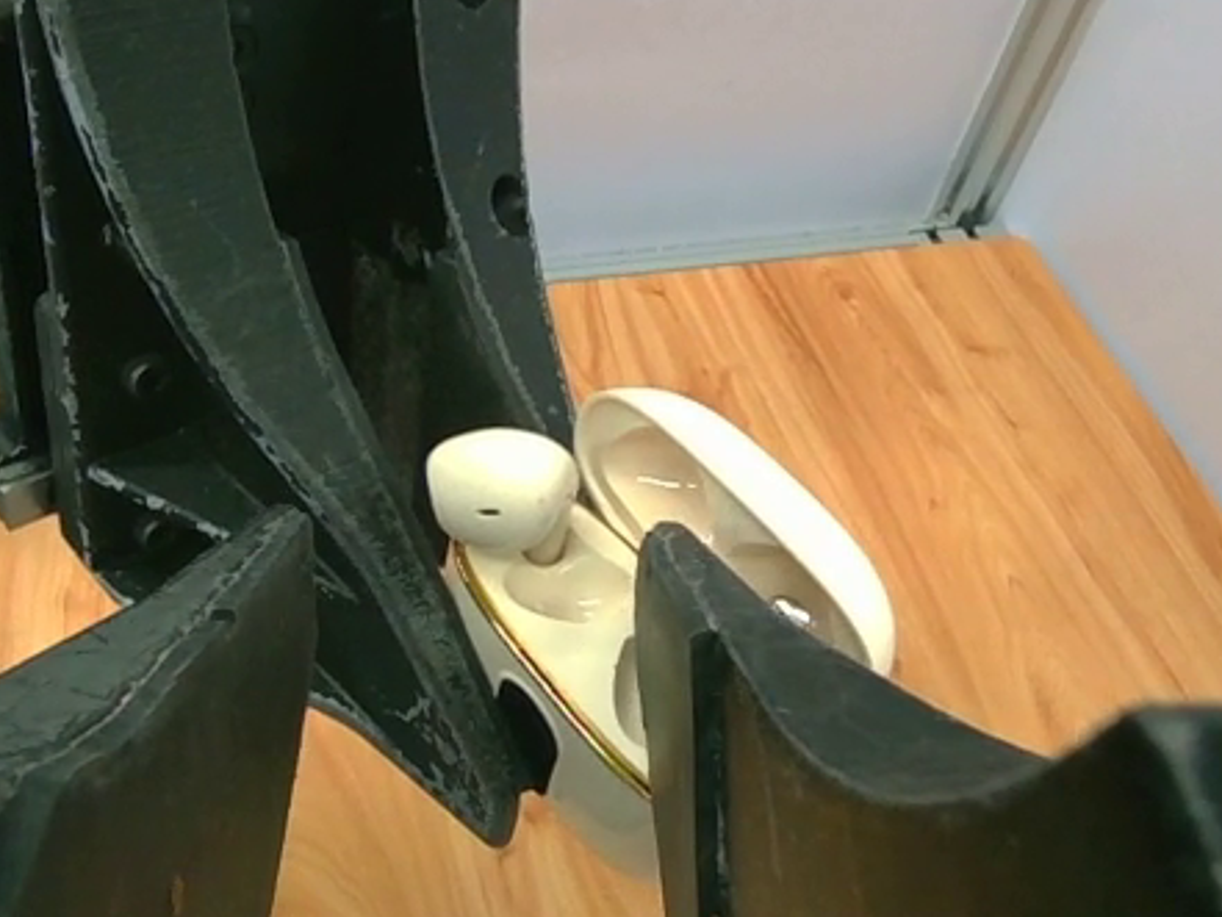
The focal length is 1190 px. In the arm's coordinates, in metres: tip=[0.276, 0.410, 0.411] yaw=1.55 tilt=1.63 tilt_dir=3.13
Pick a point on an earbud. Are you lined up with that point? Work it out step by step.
Earbud: at (502, 483)
Spot straight below the gripper: (472, 538)
Error right in the image ≈ 0.003 m
Error up in the image ≈ 0.003 m
Image right, in the arm's axes = (cos(yaw), sin(yaw)) = (cos(1.55), sin(1.55)) = (0.021, 1.000)
Image up, in the arm's axes = (-sin(yaw), cos(yaw)) = (-1.000, 0.021)
Move = error right * image right + error up * image up = 0.003 * (0.021, 1.000) + 0.003 * (-1.000, 0.021) = (-0.003, 0.003) m
New position = tip + move = (0.276, 0.410) + (-0.003, 0.003) = (0.273, 0.413) m
Distance to move = sqrt((-0.003)^2 + 0.003^2) = 0.004 m
Lined up (within 0.02 m)? 0.004 < 0.02, so yes
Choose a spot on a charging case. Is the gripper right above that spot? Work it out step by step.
Charging case: at (674, 469)
Spot straight below the gripper: (472, 538)
Error right in the image ≈ 0.025 m
Error up in the image ≈ 0.008 m
Image right, in the arm's axes = (cos(yaw), sin(yaw)) = (cos(1.55), sin(1.55)) = (0.021, 1.000)
Image up, in the arm's axes = (-sin(yaw), cos(yaw)) = (-1.000, 0.021)
Move = error right * image right + error up * image up = 0.025 * (0.021, 1.000) + 0.008 * (-1.000, 0.021) = (-0.007, 0.025) m
New position = tip + move = (0.276, 0.410) + (-0.007, 0.025) = (0.269, 0.435) m
Distance to move = sqrt((-0.007)^2 + 0.025^2) = 0.026 m
Lined up (within 0.02 m)? 0.026 >= 0.02, so no
